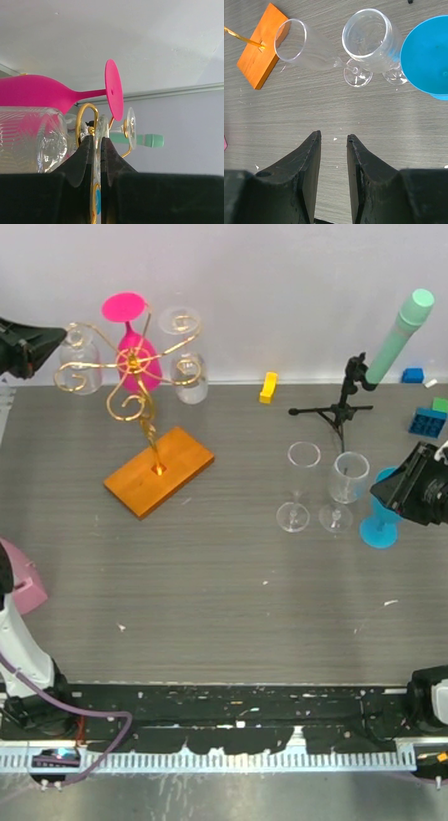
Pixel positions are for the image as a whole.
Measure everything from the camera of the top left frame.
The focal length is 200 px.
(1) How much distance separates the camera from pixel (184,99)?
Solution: 0.996 meters
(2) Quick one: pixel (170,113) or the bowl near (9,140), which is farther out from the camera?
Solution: pixel (170,113)
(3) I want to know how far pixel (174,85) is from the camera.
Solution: 0.930 meters
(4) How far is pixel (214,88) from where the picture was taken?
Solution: 0.960 meters
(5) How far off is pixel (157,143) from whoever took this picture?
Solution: 0.669 meters
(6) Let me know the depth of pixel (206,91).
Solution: 0.973 meters
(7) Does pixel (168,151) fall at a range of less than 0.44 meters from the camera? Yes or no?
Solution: no
